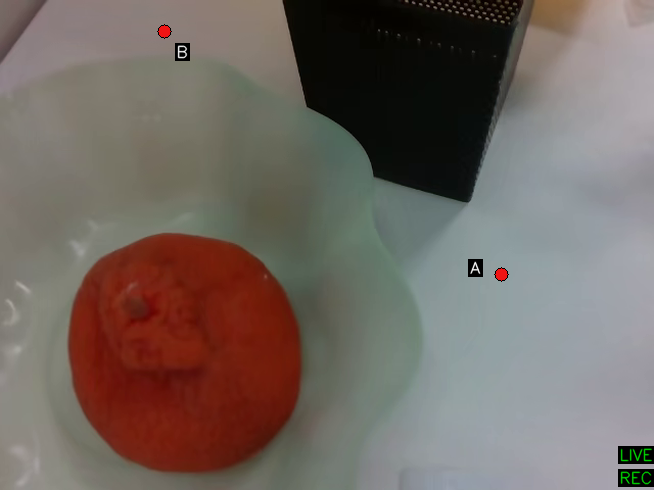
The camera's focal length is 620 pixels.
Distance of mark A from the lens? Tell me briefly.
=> Close to 25.4 cm.
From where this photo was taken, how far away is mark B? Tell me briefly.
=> 32.3 cm.
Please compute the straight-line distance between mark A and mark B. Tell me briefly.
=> Estimated: 20.8 cm.
